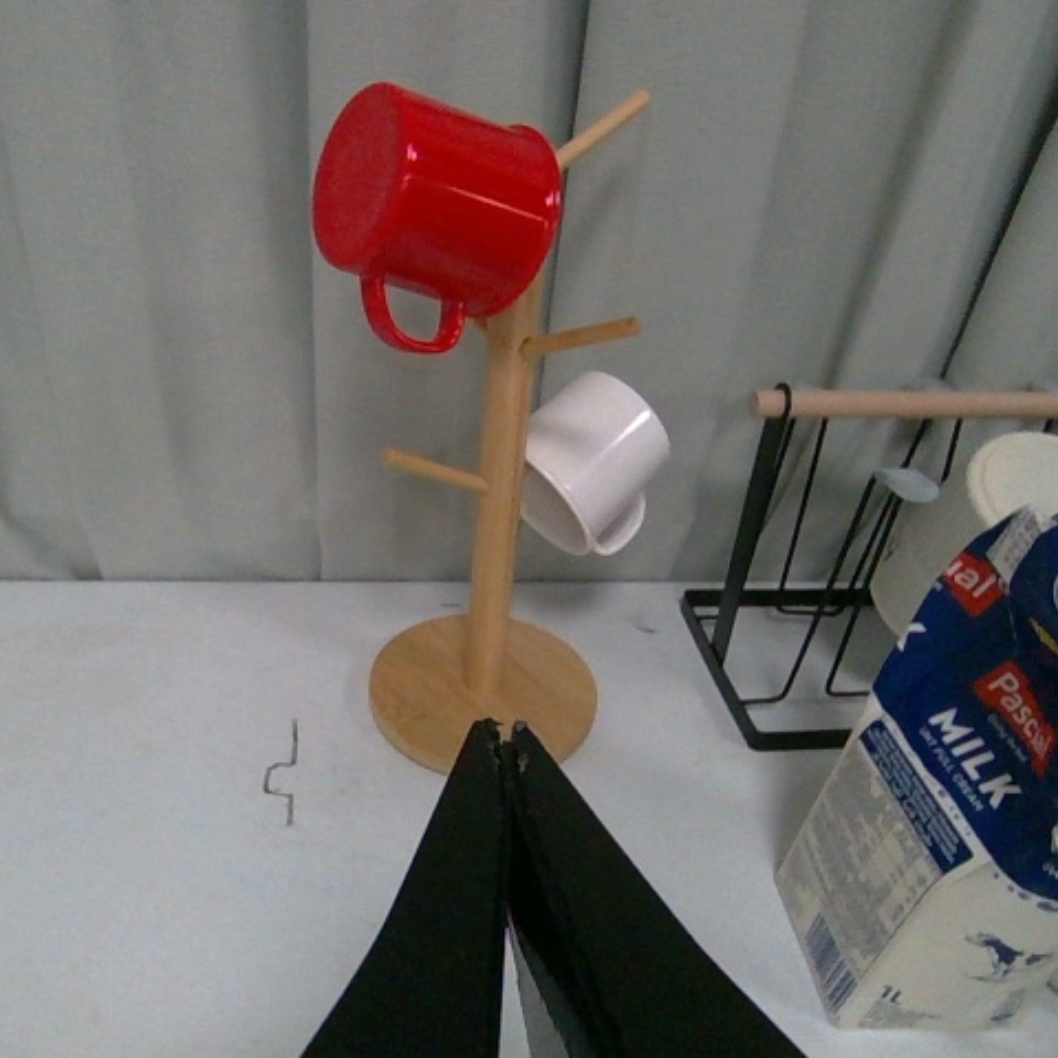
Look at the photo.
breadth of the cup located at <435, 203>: 90mm.
